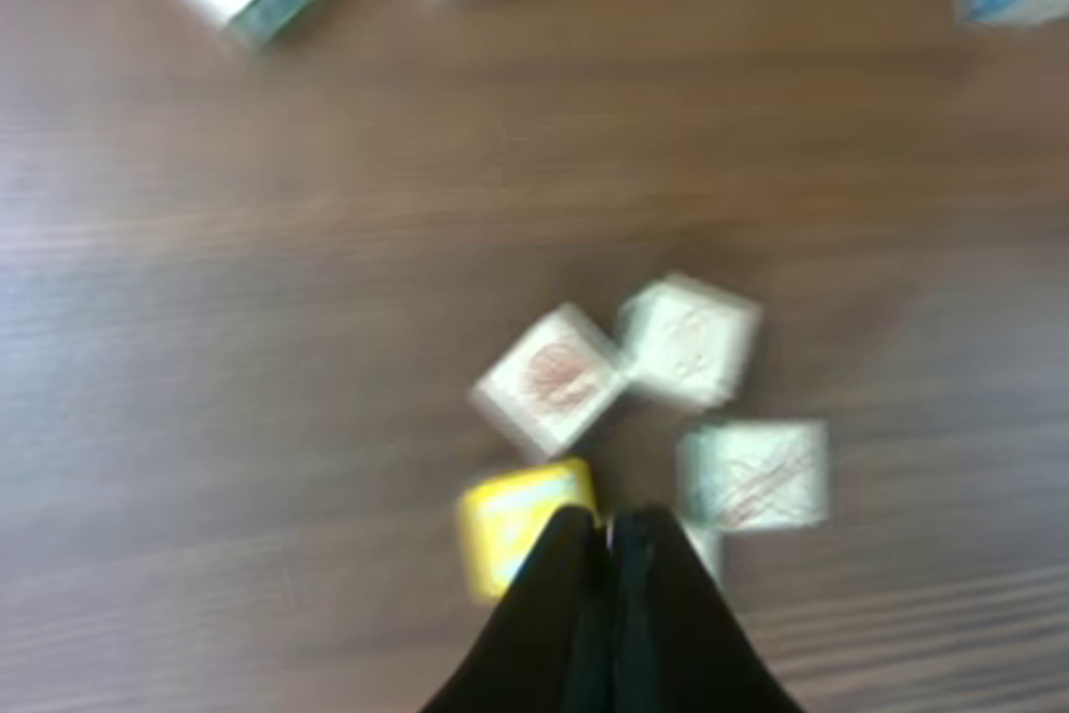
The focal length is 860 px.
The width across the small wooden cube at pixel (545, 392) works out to 3.1cm.
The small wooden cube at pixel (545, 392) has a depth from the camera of 23.8cm.
